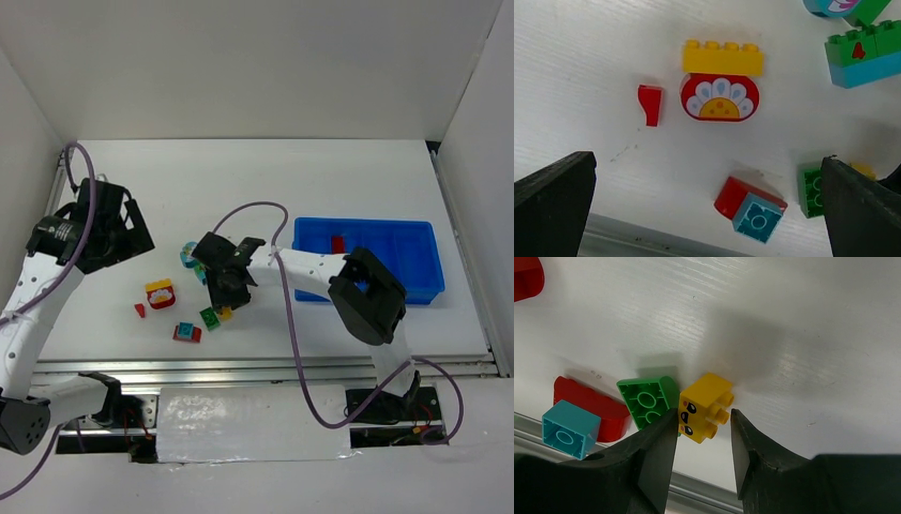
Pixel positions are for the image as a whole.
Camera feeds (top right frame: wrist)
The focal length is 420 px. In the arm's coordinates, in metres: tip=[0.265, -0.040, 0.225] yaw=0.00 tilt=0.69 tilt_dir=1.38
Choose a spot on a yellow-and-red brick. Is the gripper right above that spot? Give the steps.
Yellow-and-red brick: at (722, 77)
Spot straight below the gripper: (678, 89)
Gap right in the image ≈ 0.035 m
Gap up in the image ≈ 0.010 m
Image right, in the arm's axes = (cos(yaw), sin(yaw)) = (cos(0.00), sin(0.00)) = (1.000, 0.000)
Image up, in the arm's axes = (-sin(yaw), cos(yaw)) = (0.000, 1.000)
Move = gap right · image right + gap up · image up = 0.035 · (1.000, 0.000) + 0.010 · (0.000, 1.000) = (0.035, 0.010) m
New position = tip + move = (0.265, -0.040) + (0.035, 0.010) = (0.300, -0.030) m
Distance to move = √(0.035² + 0.010²) = 0.036 m
Lined up (within 0.02 m)? 0.036 ≥ 0.02, so no
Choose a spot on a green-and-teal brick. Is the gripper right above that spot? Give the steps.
Green-and-teal brick: at (870, 53)
Spot straight below the gripper: (678, 89)
Gap right in the image ≈ 0.157 m
Gap up in the image ≈ 0.030 m
Image right, in the arm's axes = (cos(yaw), sin(yaw)) = (cos(0.00), sin(0.00)) = (1.000, 0.000)
Image up, in the arm's axes = (-sin(yaw), cos(yaw)) = (0.000, 1.000)
Move = gap right · image right + gap up · image up = 0.157 · (1.000, 0.000) + 0.030 · (0.000, 1.000) = (0.157, 0.030) m
New position = tip + move = (0.265, -0.040) + (0.157, 0.030) = (0.422, -0.010) m
Distance to move = √(0.157² + 0.030²) = 0.160 m
Lined up (within 0.02 m)? 0.160 ≥ 0.02, so no
